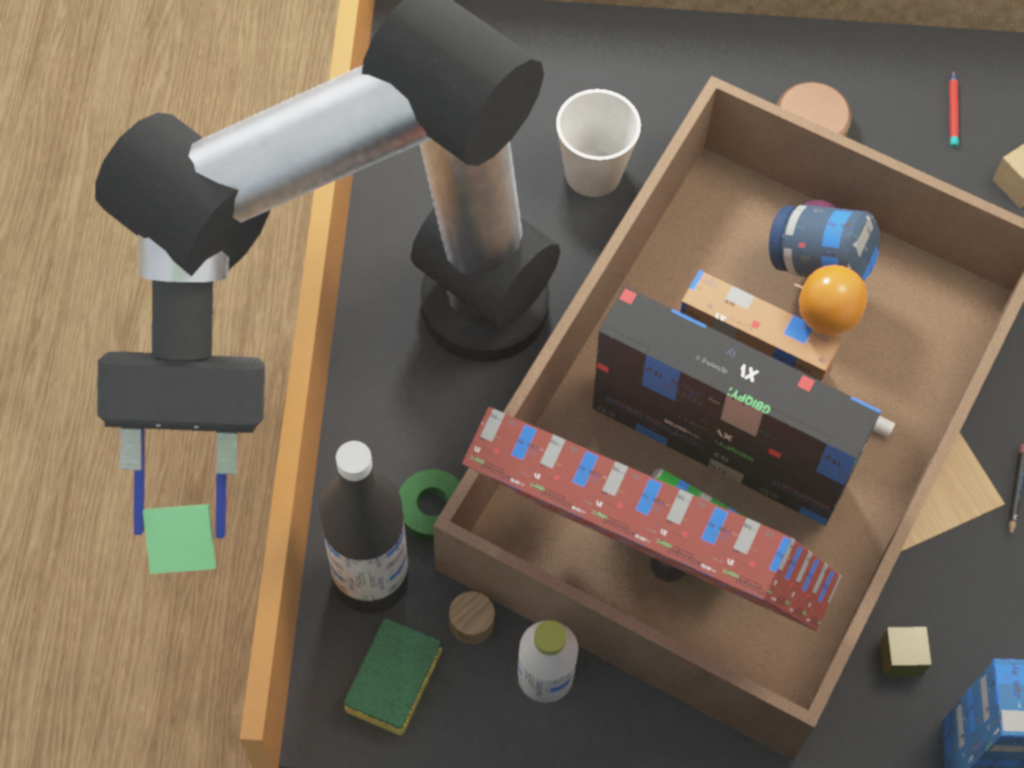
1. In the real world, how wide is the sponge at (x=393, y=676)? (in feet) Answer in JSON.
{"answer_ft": 0.2}
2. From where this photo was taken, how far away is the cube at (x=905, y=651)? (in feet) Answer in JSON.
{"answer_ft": 5.8}
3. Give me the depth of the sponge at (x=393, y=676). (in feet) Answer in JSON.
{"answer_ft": 5.8}
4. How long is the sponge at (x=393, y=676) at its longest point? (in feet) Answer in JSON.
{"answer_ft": 0.3}
